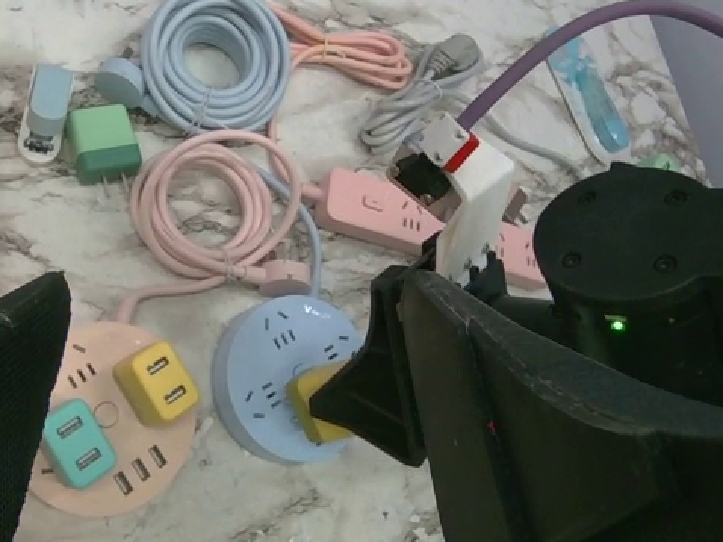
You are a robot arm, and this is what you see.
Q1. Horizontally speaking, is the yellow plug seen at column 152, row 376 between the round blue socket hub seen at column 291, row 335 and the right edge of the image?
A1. No

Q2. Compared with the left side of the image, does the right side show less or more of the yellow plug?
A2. Less

